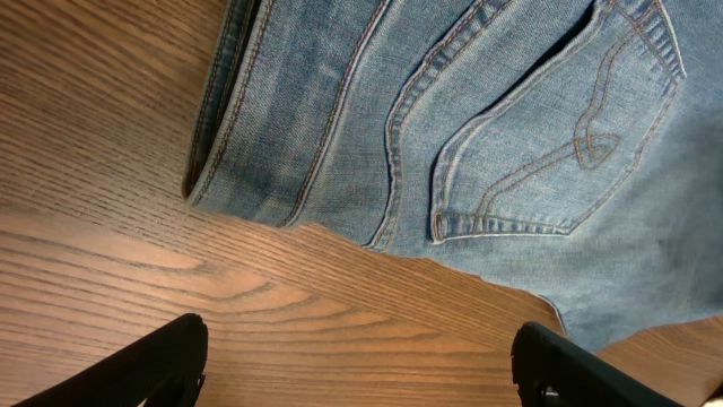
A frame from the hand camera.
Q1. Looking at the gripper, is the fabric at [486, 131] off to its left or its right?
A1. right

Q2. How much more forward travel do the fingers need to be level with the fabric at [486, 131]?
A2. about 5.2 inches

